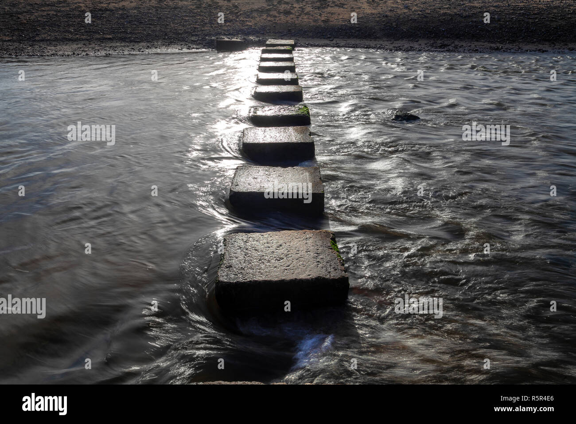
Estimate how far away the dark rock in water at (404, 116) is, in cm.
604.3
